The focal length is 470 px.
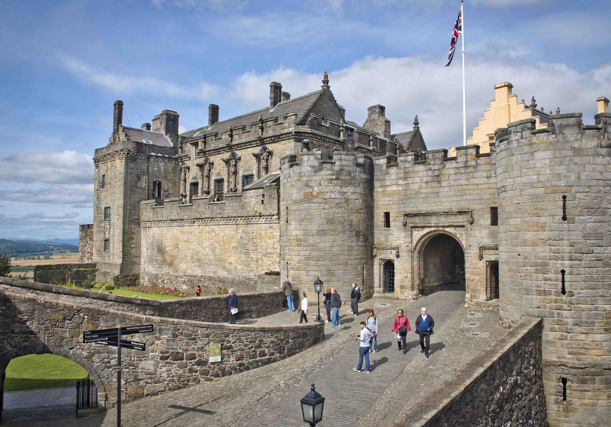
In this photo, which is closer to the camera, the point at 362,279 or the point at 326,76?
the point at 362,279

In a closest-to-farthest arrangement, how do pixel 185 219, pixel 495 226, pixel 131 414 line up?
pixel 131 414 → pixel 495 226 → pixel 185 219

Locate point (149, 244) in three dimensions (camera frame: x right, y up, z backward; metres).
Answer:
(-10.89, -2.16, -33.05)

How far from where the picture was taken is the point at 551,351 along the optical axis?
1308cm

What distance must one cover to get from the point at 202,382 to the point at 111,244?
24432 mm

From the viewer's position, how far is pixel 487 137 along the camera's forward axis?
30.8 metres

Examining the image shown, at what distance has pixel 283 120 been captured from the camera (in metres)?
28.6

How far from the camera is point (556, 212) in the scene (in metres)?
13.2

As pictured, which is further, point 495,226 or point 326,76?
point 326,76

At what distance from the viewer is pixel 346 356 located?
43.3 feet

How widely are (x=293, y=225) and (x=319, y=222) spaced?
3.99 feet

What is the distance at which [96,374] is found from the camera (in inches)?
492

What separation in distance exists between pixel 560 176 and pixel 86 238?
34904 mm

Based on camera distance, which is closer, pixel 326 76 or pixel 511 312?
pixel 511 312

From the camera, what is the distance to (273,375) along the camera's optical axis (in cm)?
1266

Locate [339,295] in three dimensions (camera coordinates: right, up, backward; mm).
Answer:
(1380, -3307, -19107)

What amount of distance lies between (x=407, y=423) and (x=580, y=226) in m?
8.53

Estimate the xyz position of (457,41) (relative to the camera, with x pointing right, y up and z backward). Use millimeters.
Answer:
(7745, 8803, -24022)

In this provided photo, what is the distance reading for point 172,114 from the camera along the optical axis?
38795 millimetres

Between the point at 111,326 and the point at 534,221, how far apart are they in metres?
12.1

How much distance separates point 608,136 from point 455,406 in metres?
9.14

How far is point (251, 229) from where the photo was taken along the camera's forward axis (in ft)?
82.6

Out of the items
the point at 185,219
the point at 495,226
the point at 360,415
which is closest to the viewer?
the point at 360,415
